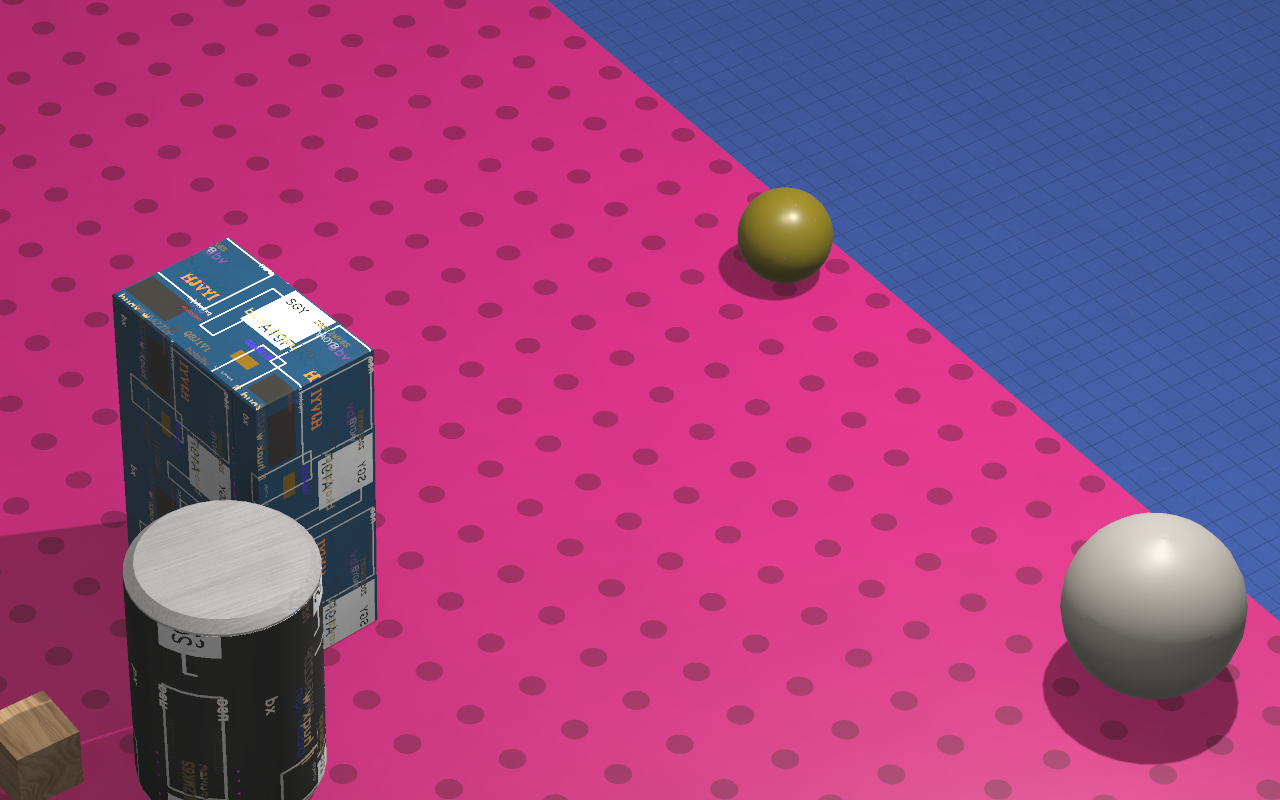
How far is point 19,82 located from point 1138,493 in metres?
0.987

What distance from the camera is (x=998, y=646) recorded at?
1679 mm

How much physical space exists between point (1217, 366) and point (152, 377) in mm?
1321

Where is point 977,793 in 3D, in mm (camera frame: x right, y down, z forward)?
(132, 153, 1615)

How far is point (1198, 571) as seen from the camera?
1615 mm

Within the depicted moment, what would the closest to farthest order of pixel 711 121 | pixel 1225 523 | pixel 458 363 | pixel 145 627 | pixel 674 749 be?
pixel 145 627, pixel 674 749, pixel 458 363, pixel 1225 523, pixel 711 121

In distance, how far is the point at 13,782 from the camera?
1587 mm

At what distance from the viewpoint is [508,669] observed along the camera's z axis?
5.447 feet

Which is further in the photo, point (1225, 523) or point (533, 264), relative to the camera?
point (1225, 523)

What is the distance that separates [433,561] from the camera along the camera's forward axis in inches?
67.25

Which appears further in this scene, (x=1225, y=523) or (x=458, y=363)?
(x=1225, y=523)

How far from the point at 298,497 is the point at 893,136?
1439mm

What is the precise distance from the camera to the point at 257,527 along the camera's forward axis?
5.106 feet

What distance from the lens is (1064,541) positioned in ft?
5.675

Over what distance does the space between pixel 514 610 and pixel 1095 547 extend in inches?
9.40

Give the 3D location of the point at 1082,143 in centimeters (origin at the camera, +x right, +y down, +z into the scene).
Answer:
(31.9, -18.5, 298.8)

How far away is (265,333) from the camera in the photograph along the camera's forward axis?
1592 millimetres

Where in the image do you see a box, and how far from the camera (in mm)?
(251, 412), 1561 mm
